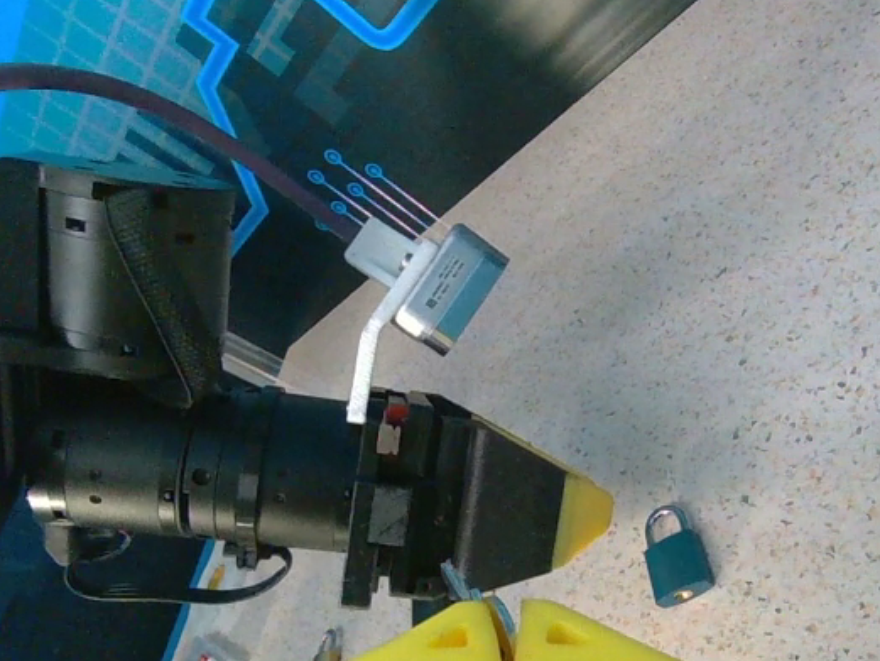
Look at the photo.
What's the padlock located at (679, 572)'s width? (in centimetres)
2.5cm
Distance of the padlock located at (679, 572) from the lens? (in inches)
10.5in
